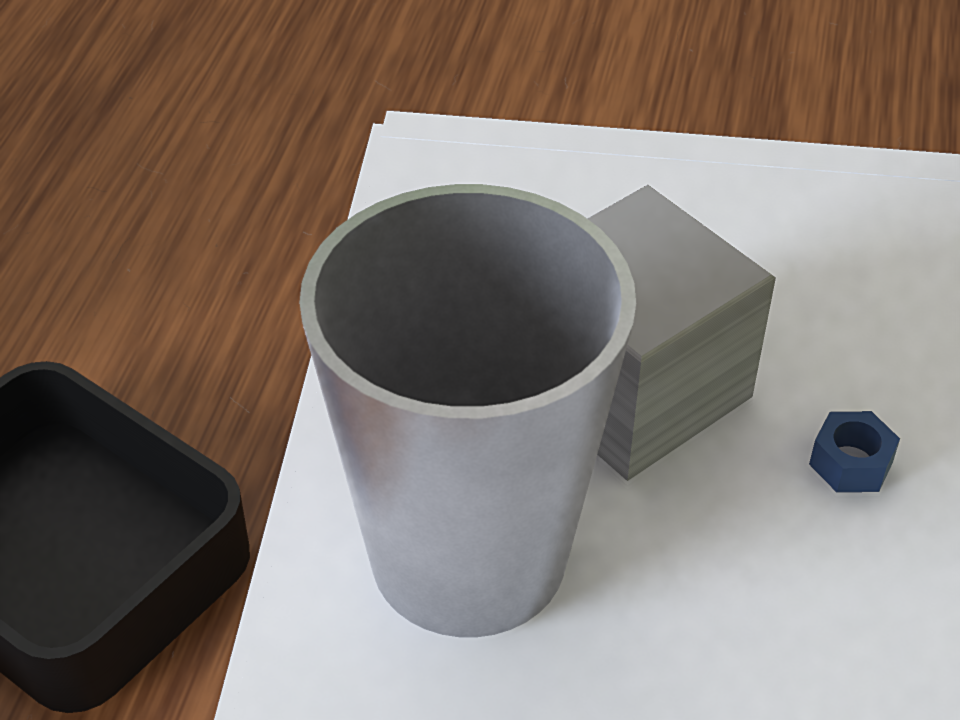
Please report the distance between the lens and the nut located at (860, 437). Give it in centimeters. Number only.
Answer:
40.9
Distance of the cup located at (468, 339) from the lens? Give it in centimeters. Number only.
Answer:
37.0
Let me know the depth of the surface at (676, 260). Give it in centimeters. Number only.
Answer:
39.4
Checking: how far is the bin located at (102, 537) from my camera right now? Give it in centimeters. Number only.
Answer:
88.4
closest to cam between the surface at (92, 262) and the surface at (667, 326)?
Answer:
surface at (667, 326)
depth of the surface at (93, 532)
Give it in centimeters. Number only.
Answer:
88.7
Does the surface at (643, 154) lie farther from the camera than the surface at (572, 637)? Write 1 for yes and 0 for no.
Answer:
1
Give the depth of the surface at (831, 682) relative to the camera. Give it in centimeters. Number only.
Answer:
36.3
